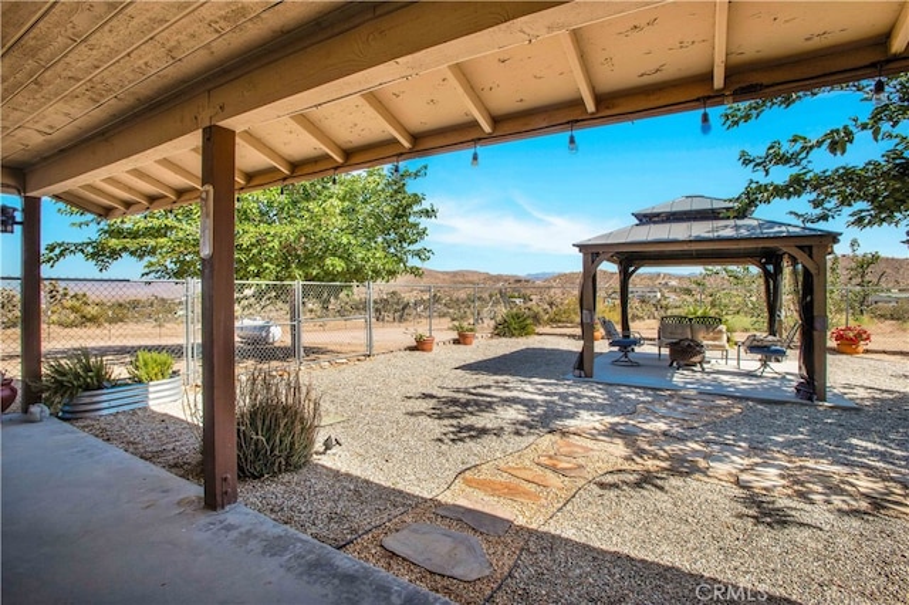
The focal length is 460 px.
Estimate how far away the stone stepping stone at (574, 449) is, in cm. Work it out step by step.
Edges: (556, 444), (592, 450)
Real size ≈ 33.6 cm
Size in pixels = sqrt((592 - 556)^2 + (450 - 444)^2) = 36 px
Distance = focal length * real size / size in pixels = 460 * 33.6 / 36 = 429.3 cm
